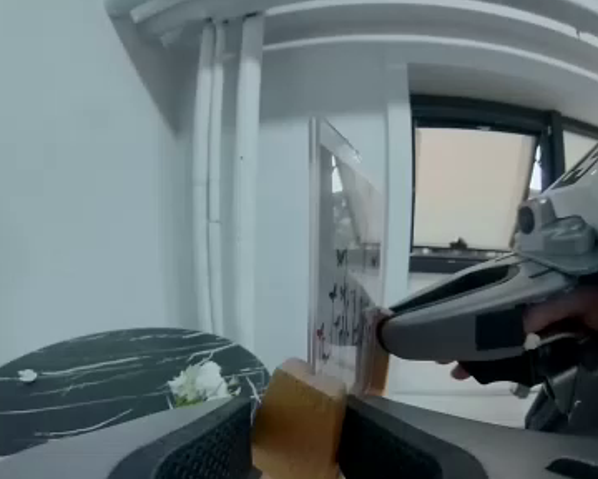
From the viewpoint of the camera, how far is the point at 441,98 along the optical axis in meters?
1.197

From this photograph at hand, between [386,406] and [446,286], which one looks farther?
[446,286]

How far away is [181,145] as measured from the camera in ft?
3.789

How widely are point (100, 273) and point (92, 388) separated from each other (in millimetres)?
512

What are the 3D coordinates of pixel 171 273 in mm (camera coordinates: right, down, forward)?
(-631, 158, 1149)

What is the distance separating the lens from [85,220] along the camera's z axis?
2.346ft

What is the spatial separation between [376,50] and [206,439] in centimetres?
131.4

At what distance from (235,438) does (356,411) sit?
43 mm

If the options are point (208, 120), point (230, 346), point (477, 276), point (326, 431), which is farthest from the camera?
point (208, 120)

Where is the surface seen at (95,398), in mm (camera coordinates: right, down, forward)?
(-422, 315, 360)

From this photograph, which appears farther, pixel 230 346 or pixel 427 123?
pixel 427 123

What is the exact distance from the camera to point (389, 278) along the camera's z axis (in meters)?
1.007

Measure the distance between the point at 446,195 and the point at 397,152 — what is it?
63.3 centimetres

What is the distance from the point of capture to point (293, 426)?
2.91 inches

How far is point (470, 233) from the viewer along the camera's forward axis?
137.1 cm

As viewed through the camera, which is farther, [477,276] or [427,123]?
[427,123]

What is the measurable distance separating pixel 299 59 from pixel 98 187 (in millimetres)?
986

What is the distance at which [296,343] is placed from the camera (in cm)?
111.2

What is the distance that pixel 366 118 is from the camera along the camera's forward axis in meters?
1.000

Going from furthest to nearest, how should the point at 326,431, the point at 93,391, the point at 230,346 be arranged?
the point at 230,346 > the point at 93,391 > the point at 326,431

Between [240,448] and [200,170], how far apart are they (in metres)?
0.987

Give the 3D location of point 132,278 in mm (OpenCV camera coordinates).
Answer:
(-693, 146, 909)

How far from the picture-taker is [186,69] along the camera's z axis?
3.709 feet
